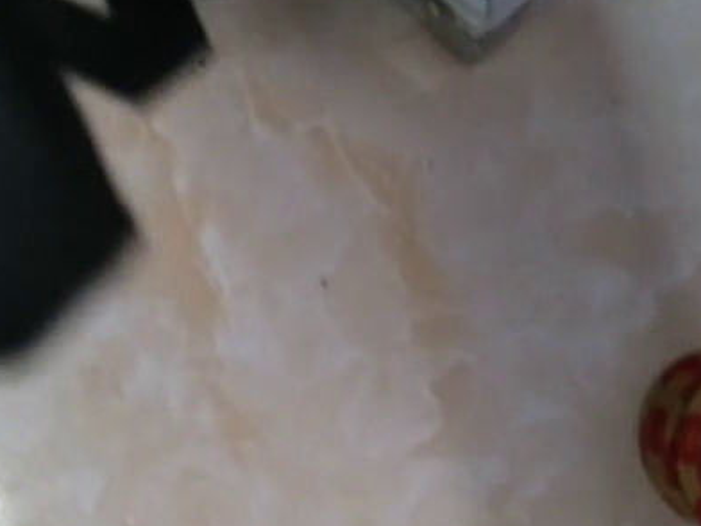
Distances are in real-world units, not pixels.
The estimated distance from the spot at (224, 224) to the spot at (362, 478) is 0.07 m.
The depth of the spot at (211, 324) is 0.21 m.
The spot at (426, 303) and the spot at (211, 324) sit about 0.05 m from each other.
Measured from the camera, the spot at (571, 25) is 0.22 m away.
From where the picture was taken, the spot at (562, 149) is about 0.21 m away.
In camera coordinates, the spot at (426, 303) has a depth of 0.21 m.
